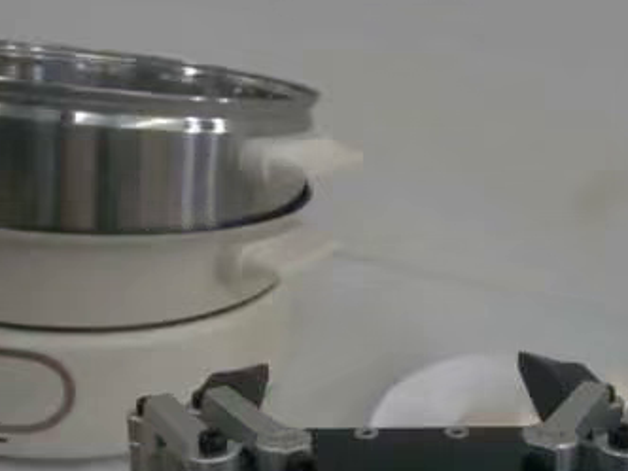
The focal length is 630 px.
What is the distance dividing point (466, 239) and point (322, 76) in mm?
248

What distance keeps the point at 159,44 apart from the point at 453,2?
0.362m

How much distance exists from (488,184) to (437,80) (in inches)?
4.99

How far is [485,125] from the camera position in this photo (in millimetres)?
665

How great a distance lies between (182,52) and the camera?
771mm

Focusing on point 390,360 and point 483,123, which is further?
point 483,123

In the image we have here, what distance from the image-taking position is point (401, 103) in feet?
2.259

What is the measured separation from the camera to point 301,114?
0.374m

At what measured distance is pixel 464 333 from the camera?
624 millimetres

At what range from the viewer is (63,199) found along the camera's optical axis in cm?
30.8

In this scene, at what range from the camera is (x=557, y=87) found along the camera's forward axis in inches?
24.93

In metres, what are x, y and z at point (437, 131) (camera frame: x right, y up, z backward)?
(0.138, 0.115, -0.683)

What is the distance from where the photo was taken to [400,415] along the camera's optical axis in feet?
1.501

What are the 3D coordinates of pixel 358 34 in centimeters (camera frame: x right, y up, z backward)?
(5.1, 22.3, -69.3)

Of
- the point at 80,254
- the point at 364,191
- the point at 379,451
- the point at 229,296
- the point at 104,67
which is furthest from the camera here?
the point at 364,191

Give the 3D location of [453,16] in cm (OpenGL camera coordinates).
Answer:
(14.9, 23.3, -65.2)

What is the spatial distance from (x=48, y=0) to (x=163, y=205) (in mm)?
655

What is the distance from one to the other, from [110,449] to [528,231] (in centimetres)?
48.0

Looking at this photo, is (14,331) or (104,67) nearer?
(14,331)

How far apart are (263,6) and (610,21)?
1.257 ft

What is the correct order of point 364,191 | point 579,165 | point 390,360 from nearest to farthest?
point 390,360
point 579,165
point 364,191

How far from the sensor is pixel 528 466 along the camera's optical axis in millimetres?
152
